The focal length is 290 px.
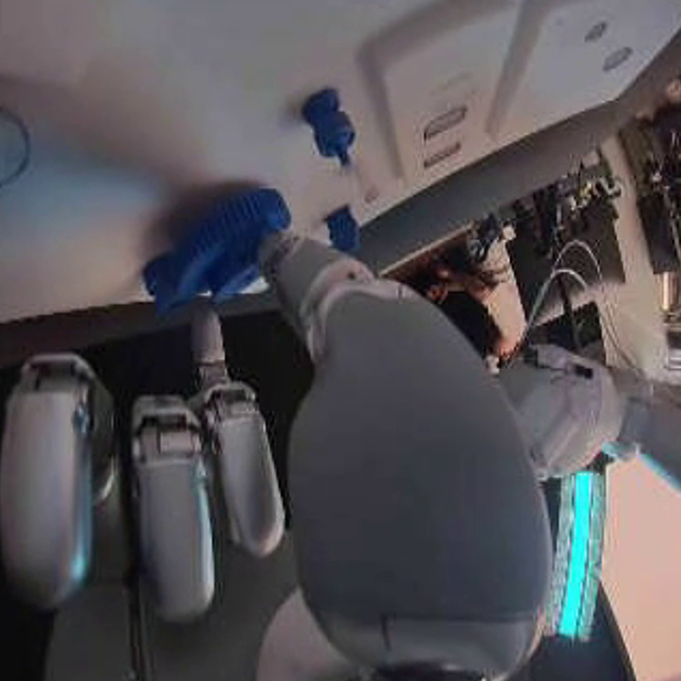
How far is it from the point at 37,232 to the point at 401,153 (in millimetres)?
160

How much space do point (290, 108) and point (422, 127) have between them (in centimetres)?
6.8

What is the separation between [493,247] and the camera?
1.399 metres

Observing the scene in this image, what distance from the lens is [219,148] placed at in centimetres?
8.6

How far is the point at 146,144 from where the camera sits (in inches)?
2.54

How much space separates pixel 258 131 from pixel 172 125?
0.032 metres

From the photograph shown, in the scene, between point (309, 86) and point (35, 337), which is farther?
point (35, 337)

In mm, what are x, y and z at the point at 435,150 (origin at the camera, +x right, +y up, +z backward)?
(57, 87, -153)

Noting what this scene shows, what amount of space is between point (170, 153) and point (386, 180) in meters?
0.142

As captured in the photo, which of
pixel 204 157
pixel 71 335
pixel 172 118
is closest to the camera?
pixel 172 118

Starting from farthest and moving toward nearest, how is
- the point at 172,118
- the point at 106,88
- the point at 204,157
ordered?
the point at 204,157 > the point at 172,118 > the point at 106,88

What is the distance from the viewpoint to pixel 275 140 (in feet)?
0.320

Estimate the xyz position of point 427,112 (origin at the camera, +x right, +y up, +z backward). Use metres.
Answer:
(0.040, 0.079, -0.111)

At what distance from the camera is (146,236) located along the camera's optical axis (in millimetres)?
103

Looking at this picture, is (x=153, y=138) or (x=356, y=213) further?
(x=356, y=213)

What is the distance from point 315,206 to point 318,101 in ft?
0.275

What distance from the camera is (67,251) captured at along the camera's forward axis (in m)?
0.074

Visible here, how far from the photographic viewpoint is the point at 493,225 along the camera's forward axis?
1.232 meters

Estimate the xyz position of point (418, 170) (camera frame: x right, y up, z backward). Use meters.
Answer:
(0.051, 0.084, -0.168)

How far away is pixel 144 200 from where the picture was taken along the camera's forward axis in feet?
0.273

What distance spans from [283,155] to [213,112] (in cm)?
4.1

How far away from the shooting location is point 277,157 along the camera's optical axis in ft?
0.355

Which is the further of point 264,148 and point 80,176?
point 264,148
